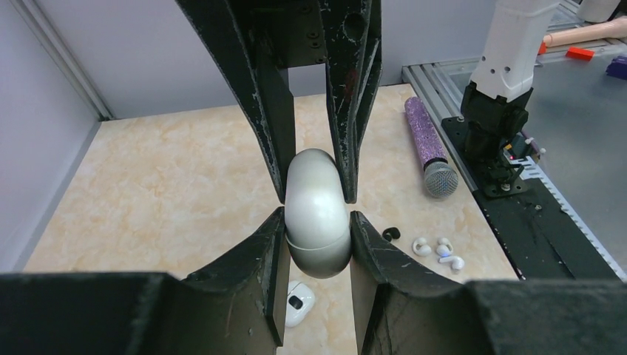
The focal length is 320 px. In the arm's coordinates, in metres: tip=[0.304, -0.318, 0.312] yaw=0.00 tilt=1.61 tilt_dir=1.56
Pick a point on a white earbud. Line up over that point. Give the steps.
White earbud: pixel (421, 249)
Where the gripper would land: (318, 218)
Error right in the picture ≈ 0.110 m
Error up in the picture ≈ 0.144 m, ignoring height (the point only appears below the landing spot because of the viewpoint)
Picture right, in the arm's axes = (cos(yaw), sin(yaw)) = (cos(0.00), sin(0.00)) = (1.000, 0.000)
Picture up, in the arm's axes = (-sin(yaw), cos(yaw)) = (0.000, 1.000)
Move = error right × picture right + error up × picture up = 0.110 × (1.000, 0.000) + 0.144 × (0.000, 1.000) = (0.110, 0.144) m
New position = tip + move = (0.304, -0.318) + (0.110, 0.144) = (0.414, -0.174) m
Length of the move = √(0.110² + 0.144²) = 0.181 m
Already lined up (within 0.02 m)? 0.181 ≥ 0.02, so no
